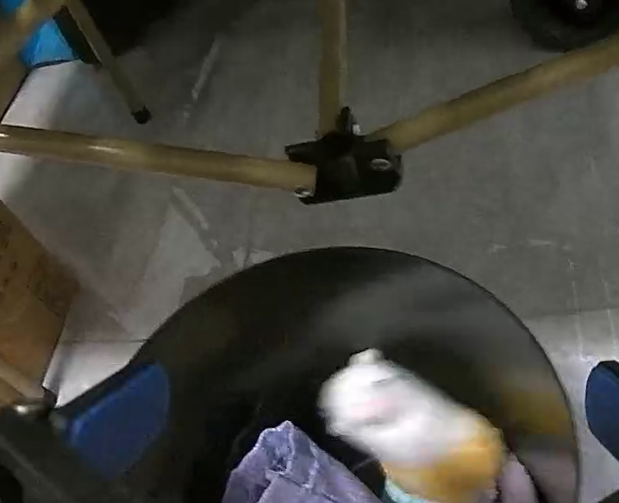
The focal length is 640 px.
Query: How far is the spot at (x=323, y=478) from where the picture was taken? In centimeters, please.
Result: 39.8 cm.
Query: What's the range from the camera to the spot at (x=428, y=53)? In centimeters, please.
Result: 79.7 cm.
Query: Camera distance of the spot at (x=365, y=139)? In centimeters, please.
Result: 28.4 cm.
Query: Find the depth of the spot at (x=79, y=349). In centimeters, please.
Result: 69.3 cm.
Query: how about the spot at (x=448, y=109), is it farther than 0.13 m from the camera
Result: Yes.
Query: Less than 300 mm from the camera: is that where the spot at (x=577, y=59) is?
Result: Yes.
